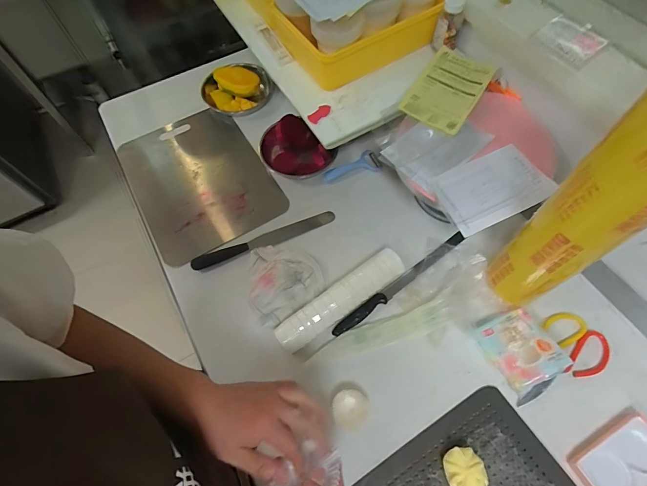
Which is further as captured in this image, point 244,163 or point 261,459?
point 244,163

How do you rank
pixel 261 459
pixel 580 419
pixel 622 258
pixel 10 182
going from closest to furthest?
pixel 261 459, pixel 580 419, pixel 622 258, pixel 10 182

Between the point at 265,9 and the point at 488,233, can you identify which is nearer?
the point at 488,233

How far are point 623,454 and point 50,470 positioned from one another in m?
0.762

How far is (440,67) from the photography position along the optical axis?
77.9 centimetres

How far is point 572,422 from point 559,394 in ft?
0.142

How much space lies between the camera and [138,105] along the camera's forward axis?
0.988 metres

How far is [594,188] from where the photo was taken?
0.424 metres

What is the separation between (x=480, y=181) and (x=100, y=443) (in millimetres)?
661

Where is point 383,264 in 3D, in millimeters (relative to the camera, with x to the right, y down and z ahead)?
(116, 41, 696)

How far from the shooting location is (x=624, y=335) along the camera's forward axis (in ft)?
2.219

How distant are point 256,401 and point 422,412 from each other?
35.8cm

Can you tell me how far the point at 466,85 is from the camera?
75.5 centimetres

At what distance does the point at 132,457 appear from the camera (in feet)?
0.954

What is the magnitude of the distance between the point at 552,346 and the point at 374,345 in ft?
0.985

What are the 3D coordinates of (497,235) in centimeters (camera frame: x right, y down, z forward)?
(36.8, -1.6, 76.2)

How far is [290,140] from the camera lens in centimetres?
88.1

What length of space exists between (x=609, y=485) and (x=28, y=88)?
7.900 ft

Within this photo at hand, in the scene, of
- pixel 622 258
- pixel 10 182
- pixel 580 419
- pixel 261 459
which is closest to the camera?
pixel 261 459

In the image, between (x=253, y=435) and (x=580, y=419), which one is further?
(x=580, y=419)

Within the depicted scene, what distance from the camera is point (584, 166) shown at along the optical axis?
438 mm

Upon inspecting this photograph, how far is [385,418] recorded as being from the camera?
0.631 metres

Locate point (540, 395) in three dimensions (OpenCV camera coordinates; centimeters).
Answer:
(37.7, 26.5, 62.5)
